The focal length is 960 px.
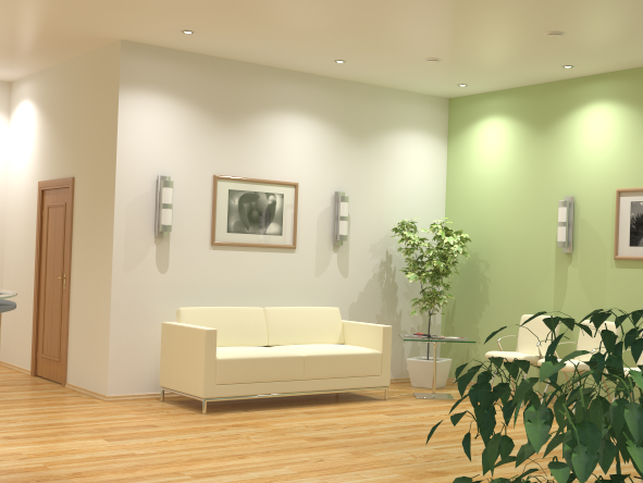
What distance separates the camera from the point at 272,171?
1004 cm

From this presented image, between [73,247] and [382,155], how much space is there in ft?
11.4

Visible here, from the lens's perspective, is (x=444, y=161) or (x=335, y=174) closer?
(x=335, y=174)

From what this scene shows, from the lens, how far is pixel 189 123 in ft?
31.2

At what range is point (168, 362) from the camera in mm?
8994

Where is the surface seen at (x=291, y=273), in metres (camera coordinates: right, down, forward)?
(-0.32, 0.34, 10.18)

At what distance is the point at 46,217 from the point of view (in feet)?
34.8

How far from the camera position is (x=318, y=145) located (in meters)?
10.4

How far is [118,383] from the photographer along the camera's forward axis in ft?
29.8

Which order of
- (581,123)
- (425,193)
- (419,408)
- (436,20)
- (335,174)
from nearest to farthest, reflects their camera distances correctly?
(436,20) < (419,408) < (581,123) < (335,174) < (425,193)

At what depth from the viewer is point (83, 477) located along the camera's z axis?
597 cm

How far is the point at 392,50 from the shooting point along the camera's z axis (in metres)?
9.00

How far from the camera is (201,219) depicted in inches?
377

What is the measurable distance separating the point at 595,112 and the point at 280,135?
3235 mm

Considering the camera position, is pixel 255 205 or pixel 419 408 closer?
pixel 419 408

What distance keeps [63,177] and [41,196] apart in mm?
657

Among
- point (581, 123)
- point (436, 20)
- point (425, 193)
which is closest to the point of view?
point (436, 20)

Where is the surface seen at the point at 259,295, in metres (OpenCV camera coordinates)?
(-0.63, 0.55, 9.96)

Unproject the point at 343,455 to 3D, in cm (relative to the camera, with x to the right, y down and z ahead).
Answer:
(16, 151, 681)

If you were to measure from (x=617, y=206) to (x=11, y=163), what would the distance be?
22.8 feet

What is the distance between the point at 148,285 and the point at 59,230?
1.57 meters

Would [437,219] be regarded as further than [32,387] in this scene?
Yes

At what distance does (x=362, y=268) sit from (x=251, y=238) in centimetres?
146
